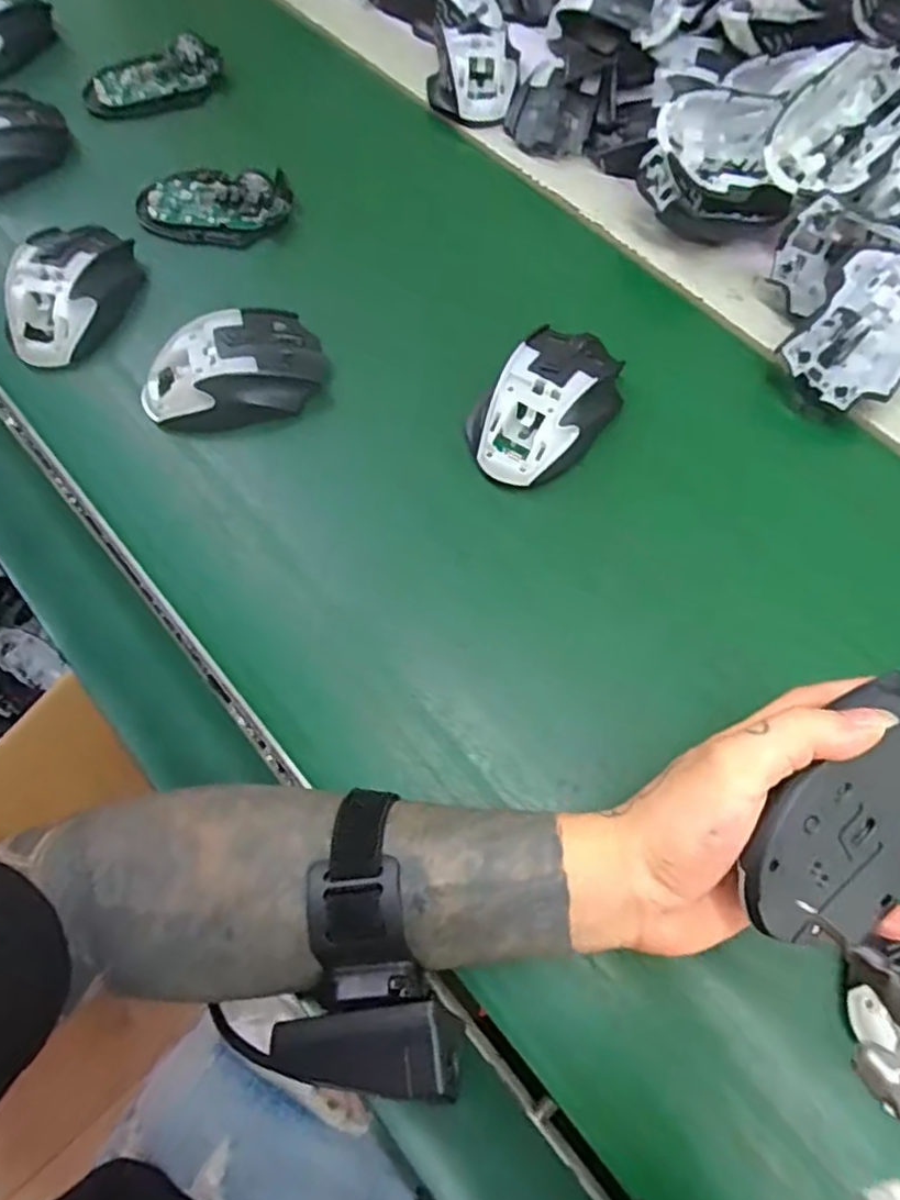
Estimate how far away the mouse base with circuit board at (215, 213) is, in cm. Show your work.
Endpoints: (135, 208), (293, 208)
Actual span ≈ 11.7 cm
Span in pixels = 293 − 135 = 158 px
Focal length ≈ 710 px
Distance from the camera = focal length × actual span / span in pixels = 710 × 11.7 / 158 = 52.6 cm
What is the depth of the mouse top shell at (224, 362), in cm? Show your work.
Endpoints: (140, 400), (328, 360)
Actual span ≈ 12.4 cm
Span in pixels = √((328 − 140)² + (400 − 360)²) = 192 px
Distance from the camera = focal length × actual span / span in pixels = 710 × 12.4 / 192 = 45.9 cm
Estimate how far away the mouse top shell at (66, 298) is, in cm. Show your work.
Endpoints: (73, 227), (72, 366)
Actual span ≈ 9.6 cm
Span in pixels = √((73 − 72)² + (366 − 227)²) = 139 px
Distance from the camera = focal length × actual span / span in pixels = 710 × 9.6 / 139 = 49.0 cm
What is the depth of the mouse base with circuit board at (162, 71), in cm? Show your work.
Endpoints: (89, 112), (220, 55)
Actual span ≈ 12.0 cm
Span in pixels = √((220 − 89)² + (112 − 55)²) = 143 px
Distance from the camera = focal length × actual span / span in pixels = 710 × 12.0 / 143 = 59.6 cm
